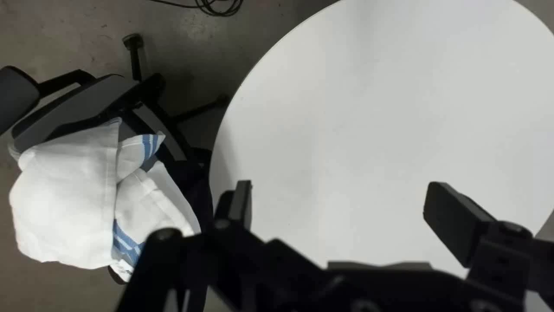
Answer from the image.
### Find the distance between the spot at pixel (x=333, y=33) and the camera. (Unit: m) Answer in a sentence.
Measured from the camera, the spot at pixel (x=333, y=33) is 0.614 m away.

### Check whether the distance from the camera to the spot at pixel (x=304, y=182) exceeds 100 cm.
No.

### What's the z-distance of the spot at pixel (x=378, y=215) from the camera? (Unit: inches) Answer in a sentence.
In camera coordinates, the spot at pixel (x=378, y=215) has a depth of 31.9 in.

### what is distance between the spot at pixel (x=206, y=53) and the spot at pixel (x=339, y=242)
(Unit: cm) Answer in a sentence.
Measured point to point, the spot at pixel (x=206, y=53) and the spot at pixel (x=339, y=242) are 102.8 cm apart.

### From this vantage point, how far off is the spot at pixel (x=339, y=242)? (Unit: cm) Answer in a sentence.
Looking through the camera, the spot at pixel (x=339, y=242) is about 83.5 cm away.

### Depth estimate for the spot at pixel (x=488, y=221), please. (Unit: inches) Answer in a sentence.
Seen from the camera, the spot at pixel (x=488, y=221) lies at a depth of 4.9 in.

